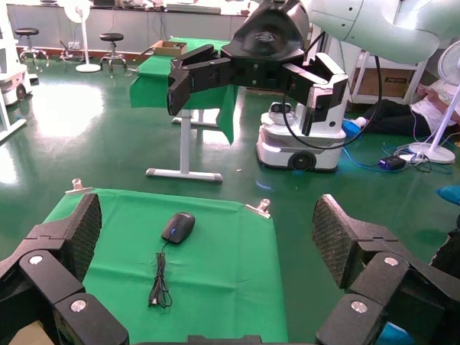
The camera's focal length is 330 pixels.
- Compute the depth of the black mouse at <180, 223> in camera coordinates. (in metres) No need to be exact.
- 0.82 m.
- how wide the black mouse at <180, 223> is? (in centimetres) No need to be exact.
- 6 cm.
